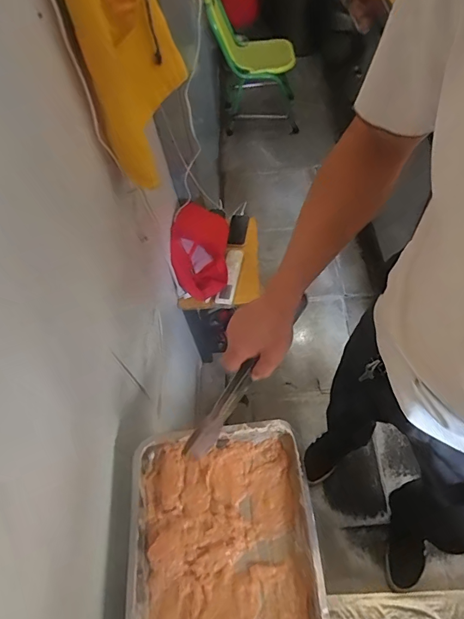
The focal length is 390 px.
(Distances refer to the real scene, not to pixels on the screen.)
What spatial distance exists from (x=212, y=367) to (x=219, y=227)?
1.793 ft

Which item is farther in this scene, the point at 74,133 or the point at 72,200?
the point at 72,200

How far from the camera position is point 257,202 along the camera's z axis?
187.5 cm

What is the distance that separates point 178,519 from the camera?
1.947 ft

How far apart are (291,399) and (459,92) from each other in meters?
1.236

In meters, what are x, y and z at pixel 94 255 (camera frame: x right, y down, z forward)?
(-0.312, -0.125, 0.914)

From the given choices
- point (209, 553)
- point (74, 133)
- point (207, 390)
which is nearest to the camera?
point (209, 553)

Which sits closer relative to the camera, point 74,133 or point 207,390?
point 74,133

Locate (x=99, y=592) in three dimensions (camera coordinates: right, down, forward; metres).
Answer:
(-0.189, 0.405, 0.583)

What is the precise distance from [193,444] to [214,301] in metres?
0.608

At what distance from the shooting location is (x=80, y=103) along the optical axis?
2.203 feet

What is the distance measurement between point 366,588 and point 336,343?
748 mm

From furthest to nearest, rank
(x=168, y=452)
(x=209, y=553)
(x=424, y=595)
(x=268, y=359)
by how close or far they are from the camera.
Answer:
(x=424, y=595) → (x=168, y=452) → (x=209, y=553) → (x=268, y=359)

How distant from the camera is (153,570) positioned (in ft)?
1.854

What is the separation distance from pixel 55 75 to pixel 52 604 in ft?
2.482

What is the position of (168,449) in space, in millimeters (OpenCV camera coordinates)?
(-101, 223, 639)

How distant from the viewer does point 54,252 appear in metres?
0.841

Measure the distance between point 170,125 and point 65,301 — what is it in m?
0.514

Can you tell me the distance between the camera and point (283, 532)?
58.4 centimetres

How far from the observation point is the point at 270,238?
178.0cm

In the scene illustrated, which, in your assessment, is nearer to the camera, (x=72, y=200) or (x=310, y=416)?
(x=72, y=200)

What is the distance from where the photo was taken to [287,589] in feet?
1.791

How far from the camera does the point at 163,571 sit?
55.7 cm
